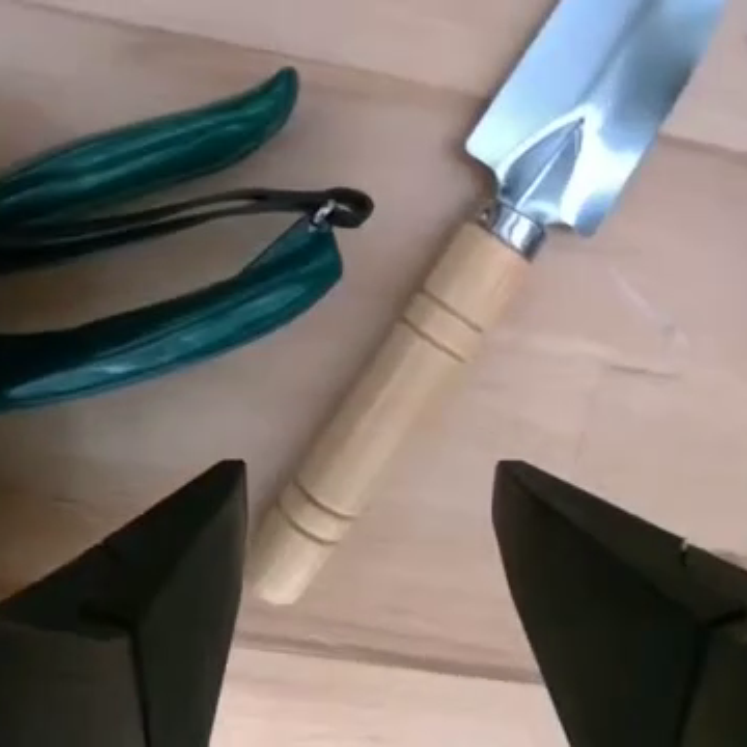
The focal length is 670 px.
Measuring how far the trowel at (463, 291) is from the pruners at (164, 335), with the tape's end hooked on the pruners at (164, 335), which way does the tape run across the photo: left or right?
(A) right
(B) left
(A)
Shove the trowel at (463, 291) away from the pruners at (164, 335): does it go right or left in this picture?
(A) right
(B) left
(A)
